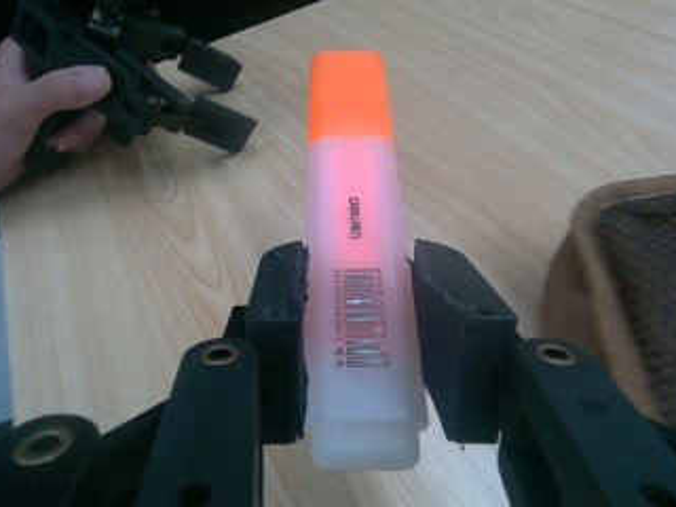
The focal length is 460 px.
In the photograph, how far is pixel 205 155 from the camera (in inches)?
11.49

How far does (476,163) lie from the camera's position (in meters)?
0.254

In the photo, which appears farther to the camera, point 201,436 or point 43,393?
point 43,393

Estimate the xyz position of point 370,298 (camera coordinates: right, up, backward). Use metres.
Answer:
(0.006, -0.009, -0.090)

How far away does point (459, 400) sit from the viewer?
0.251ft

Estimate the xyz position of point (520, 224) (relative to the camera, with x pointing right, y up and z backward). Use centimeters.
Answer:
(8.7, 1.4, -22.2)

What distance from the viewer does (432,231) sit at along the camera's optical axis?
0.743 feet

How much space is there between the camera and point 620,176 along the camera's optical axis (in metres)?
0.235

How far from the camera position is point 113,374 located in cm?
19.5

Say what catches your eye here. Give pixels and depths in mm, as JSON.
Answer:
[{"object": "orange highlighter", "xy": [360, 263], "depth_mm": 94}]

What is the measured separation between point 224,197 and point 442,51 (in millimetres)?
198

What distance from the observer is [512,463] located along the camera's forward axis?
0.233 feet

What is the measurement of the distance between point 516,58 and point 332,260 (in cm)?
29.1

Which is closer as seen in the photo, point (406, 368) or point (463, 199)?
point (406, 368)

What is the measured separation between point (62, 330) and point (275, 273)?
177 millimetres

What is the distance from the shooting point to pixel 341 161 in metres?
0.114

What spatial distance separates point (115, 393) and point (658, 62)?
36.2cm

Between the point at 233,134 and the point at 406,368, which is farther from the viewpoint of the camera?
the point at 233,134
